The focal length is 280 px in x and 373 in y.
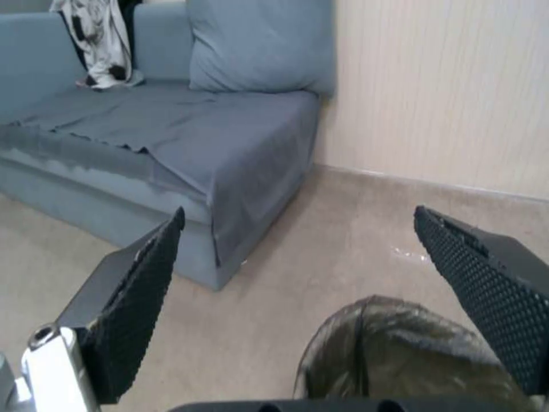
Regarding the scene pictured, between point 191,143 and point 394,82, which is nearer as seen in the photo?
point 191,143

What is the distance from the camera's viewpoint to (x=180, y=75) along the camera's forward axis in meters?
1.362

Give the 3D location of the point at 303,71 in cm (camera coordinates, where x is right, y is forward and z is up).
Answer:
(11.9, 112.0, 41.6)

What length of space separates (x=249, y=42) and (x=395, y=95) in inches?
24.04

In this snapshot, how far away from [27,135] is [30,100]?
51.0 centimetres

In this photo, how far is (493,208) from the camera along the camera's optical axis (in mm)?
1055

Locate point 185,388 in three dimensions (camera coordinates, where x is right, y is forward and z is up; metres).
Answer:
(-0.191, 0.609, -0.288)

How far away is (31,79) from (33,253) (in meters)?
0.749

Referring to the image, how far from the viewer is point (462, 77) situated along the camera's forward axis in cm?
102.7

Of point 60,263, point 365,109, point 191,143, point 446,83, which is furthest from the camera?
point 365,109

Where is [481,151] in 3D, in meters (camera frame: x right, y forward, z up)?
(0.810, 1.088, 0.174)

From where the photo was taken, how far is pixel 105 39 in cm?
139.2

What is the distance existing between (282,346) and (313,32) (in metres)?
0.869

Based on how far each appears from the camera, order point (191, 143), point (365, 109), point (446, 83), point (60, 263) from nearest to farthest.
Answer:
point (191, 143) < point (60, 263) < point (446, 83) < point (365, 109)

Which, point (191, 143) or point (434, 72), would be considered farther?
point (434, 72)

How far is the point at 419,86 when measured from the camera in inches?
43.01

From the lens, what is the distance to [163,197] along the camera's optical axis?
69.6 centimetres

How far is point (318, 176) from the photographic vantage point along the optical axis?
1.311m

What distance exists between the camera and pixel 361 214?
1070 mm

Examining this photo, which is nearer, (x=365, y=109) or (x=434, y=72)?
(x=434, y=72)

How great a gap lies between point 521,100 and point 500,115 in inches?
2.55

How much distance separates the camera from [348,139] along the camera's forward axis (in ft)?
4.221

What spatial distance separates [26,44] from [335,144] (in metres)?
1.469
